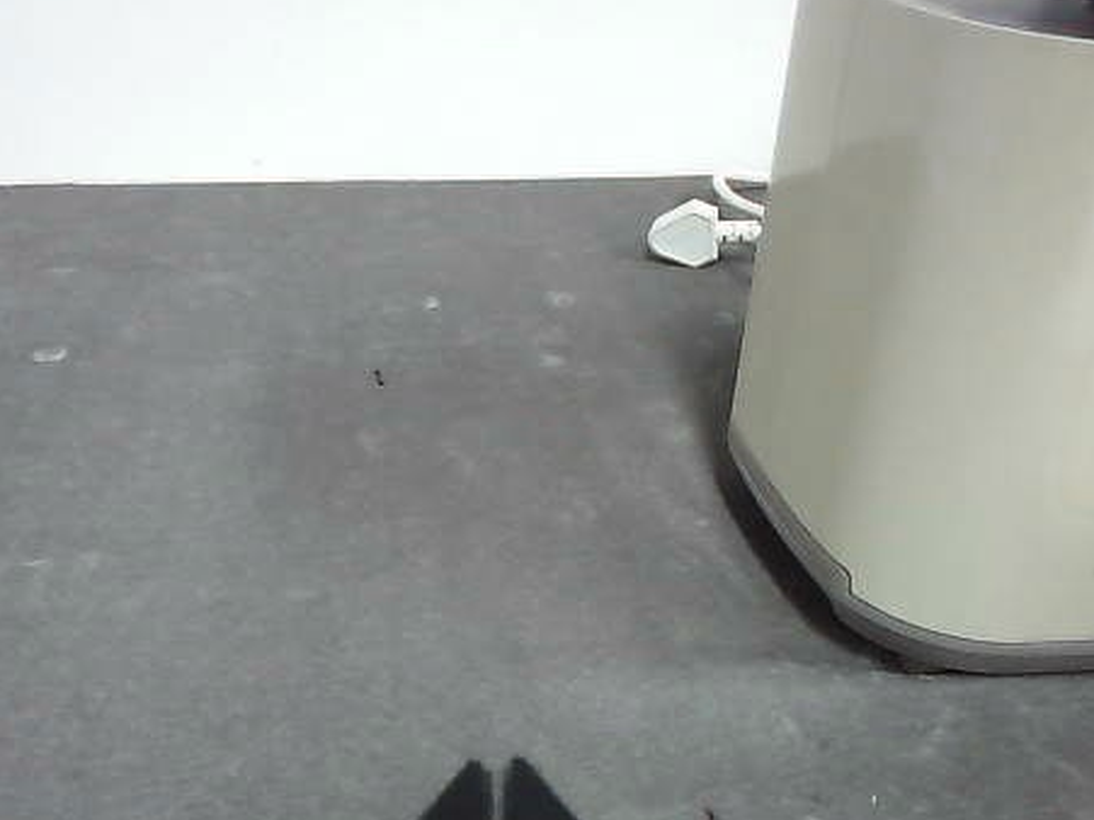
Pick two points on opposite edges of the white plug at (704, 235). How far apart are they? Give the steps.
True span ~ 3.1 cm
Edges: (694, 264), (714, 207)
Apparent span = sqrt((714 - 694)**2 + (264 - 207)**2) = 60 px
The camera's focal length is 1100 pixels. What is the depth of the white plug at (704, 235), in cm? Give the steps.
Depth = focal length * true span / apparent span = 1100 * 3.1 / 60 = 56.8 cm
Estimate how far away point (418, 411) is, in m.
0.45
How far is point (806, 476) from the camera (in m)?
0.33
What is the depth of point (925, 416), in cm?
27.6
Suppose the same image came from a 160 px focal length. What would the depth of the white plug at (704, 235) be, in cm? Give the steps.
Depth = focal length * true span / apparent span = 160 * 3.1 / 60 = 8.3 cm
